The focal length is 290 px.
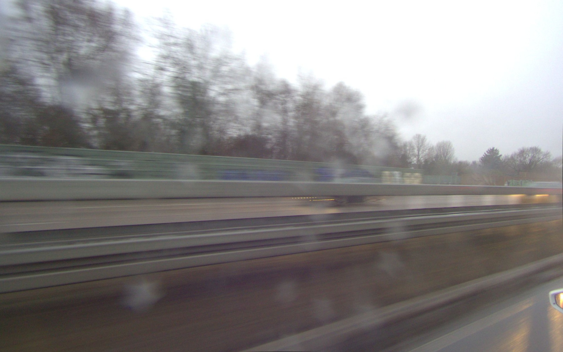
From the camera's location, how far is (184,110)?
20474 millimetres

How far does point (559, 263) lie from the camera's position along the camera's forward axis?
17.2ft

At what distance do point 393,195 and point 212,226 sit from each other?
2997 mm

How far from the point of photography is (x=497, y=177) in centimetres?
4417

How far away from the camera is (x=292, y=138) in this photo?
23.3 metres

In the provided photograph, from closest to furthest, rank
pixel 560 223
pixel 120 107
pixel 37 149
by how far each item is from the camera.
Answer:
pixel 560 223
pixel 37 149
pixel 120 107

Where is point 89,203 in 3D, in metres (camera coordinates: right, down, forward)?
(-1.71, 0.21, 2.54)

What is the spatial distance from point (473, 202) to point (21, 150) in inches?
744

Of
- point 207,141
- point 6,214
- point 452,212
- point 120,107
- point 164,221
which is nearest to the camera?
point 6,214

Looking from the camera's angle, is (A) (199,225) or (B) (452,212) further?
(B) (452,212)

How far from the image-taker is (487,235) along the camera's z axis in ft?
22.7

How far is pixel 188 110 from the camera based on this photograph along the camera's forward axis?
2084 cm

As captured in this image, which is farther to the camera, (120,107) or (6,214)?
(120,107)

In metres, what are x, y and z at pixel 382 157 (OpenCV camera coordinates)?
(11.47, -2.30, 33.58)

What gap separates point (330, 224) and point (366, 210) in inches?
61.0

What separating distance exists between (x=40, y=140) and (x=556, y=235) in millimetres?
22191

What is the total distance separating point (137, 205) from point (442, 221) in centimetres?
486

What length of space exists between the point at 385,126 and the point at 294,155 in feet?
46.3

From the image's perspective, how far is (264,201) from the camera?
3376mm

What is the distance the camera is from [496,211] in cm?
626

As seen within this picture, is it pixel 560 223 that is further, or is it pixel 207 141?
pixel 207 141

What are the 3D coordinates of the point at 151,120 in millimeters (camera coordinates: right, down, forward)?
(-11350, -4726, 24788)

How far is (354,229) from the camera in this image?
154 inches
